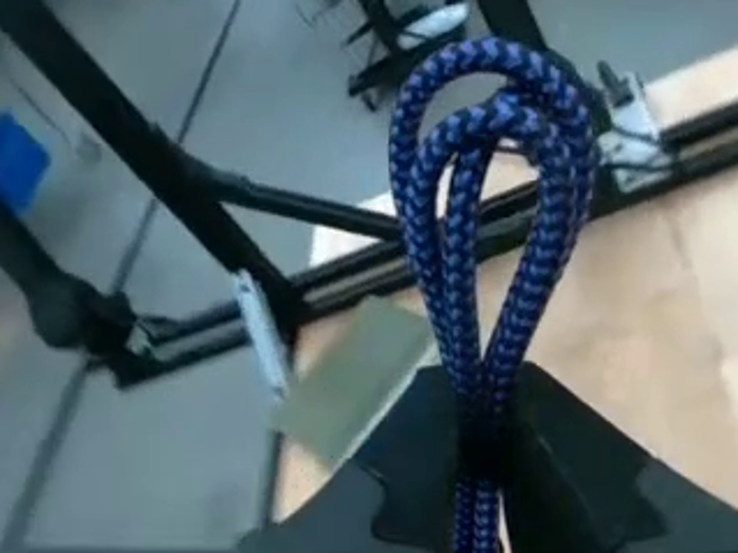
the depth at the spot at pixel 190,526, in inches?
78.7 in
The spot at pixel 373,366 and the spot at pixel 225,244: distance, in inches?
8.0 in
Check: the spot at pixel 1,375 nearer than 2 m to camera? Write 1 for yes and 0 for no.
0
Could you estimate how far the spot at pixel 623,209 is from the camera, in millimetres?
739 mm
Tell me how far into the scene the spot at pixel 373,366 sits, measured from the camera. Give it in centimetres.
76.3 cm
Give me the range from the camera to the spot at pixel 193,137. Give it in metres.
3.755 m
